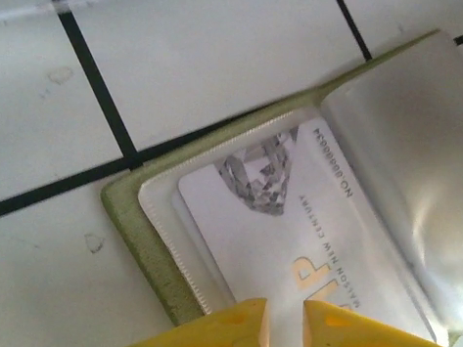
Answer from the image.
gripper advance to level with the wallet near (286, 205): 3.3cm.
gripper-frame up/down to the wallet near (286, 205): Up 1.3cm.
